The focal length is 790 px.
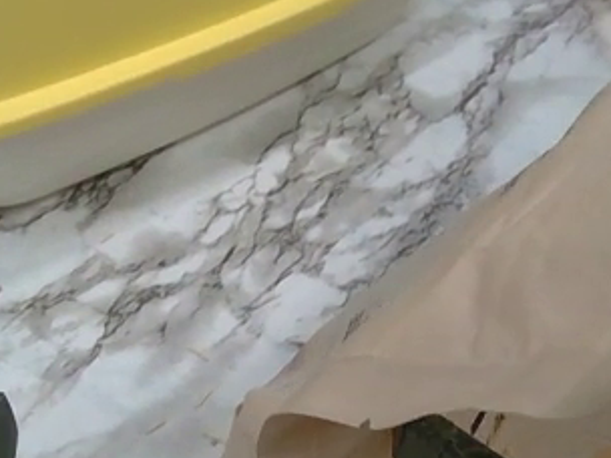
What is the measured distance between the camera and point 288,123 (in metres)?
0.444

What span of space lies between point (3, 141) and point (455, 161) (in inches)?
9.41

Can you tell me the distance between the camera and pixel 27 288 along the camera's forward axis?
359 millimetres

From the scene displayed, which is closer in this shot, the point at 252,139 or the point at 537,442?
the point at 537,442

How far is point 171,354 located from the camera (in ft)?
1.149

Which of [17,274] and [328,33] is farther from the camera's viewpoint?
[328,33]

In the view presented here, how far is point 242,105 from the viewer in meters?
0.434

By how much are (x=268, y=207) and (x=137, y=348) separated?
0.103 m

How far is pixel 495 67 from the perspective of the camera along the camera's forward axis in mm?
493

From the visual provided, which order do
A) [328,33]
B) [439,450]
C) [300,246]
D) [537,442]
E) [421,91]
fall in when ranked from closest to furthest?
1. [439,450]
2. [537,442]
3. [300,246]
4. [328,33]
5. [421,91]

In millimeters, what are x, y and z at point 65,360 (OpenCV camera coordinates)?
(-107, 59, 340)

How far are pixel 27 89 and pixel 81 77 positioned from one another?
0.075ft

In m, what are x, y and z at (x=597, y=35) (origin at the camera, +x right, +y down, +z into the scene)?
(0.180, -0.119, 0.523)

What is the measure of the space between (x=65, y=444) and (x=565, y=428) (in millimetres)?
206

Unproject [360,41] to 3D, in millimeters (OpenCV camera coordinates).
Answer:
(30, -106, 470)

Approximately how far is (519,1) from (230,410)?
34.0 centimetres

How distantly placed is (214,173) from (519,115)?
0.181 meters

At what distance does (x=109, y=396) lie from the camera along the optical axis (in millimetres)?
334

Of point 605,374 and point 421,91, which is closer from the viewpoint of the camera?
point 605,374

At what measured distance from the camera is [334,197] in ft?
1.369

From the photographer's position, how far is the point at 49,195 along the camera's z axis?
15.46 inches

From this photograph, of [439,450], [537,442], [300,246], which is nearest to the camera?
[439,450]

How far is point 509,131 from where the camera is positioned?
0.463 meters
